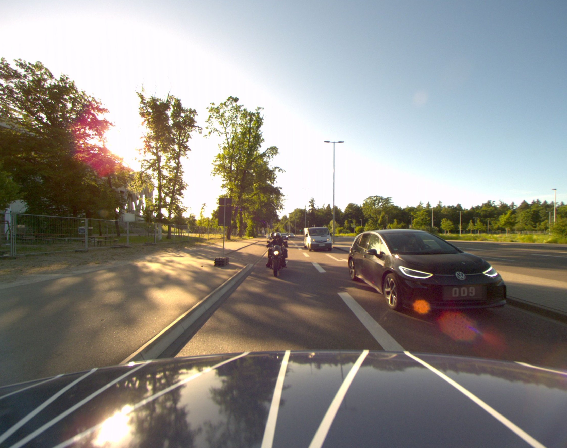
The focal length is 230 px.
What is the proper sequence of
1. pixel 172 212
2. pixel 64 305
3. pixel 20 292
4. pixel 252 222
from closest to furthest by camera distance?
pixel 64 305, pixel 20 292, pixel 172 212, pixel 252 222

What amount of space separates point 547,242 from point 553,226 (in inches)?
70.2

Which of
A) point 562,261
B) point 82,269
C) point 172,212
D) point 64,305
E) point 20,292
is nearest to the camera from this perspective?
point 64,305

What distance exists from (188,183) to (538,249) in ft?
120

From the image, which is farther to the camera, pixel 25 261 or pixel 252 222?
pixel 252 222

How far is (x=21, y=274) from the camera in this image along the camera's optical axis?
787 centimetres

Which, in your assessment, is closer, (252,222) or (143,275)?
(143,275)

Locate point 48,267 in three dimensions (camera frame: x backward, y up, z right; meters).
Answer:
(-9.25, -1.74, -9.25)

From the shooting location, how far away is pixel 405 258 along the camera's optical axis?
16.1 ft

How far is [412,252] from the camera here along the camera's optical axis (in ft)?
19.4

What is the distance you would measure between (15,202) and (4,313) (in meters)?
15.3

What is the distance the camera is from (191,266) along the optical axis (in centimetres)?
1044

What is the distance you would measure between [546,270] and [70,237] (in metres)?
32.8

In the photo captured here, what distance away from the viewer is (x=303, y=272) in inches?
378

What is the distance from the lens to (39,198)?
24.2m

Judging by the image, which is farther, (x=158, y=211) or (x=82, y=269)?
(x=158, y=211)

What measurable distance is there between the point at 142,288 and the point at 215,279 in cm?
208

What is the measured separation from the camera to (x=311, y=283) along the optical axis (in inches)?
295

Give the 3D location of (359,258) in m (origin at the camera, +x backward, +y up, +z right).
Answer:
(-6.18, -0.95, 2.08)

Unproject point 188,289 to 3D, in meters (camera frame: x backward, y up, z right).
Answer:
(-6.31, -1.80, -2.59)

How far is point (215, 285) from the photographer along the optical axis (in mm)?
6805

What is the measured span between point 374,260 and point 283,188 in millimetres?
43585

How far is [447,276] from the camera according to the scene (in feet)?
12.8
